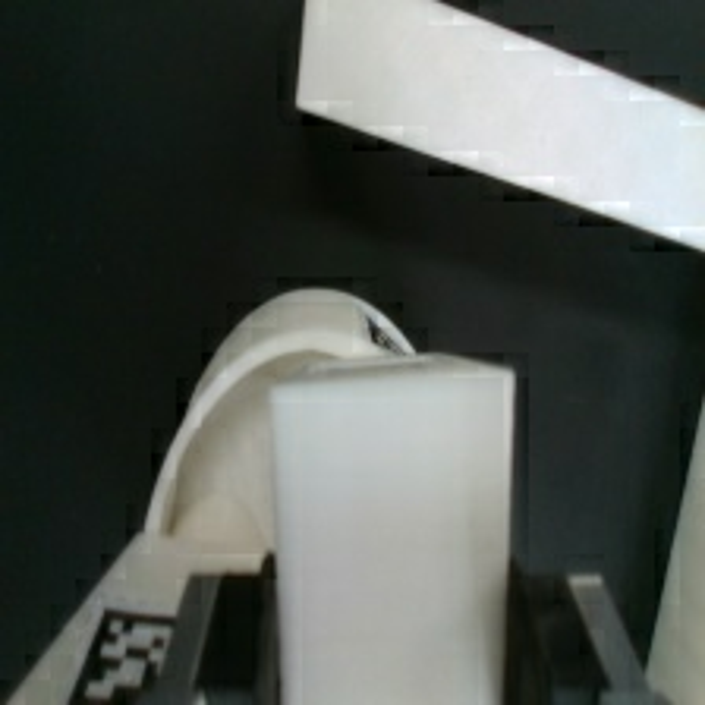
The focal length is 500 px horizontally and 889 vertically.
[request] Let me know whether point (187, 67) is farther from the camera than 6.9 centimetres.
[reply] yes
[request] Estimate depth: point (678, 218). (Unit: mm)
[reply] 135 millimetres
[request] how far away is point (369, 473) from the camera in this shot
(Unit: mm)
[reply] 79 millimetres
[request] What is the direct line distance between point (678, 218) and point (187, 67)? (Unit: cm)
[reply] 14.0 centimetres
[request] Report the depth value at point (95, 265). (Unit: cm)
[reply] 15.2 centimetres
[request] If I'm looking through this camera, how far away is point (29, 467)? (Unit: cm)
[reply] 16.0 centimetres
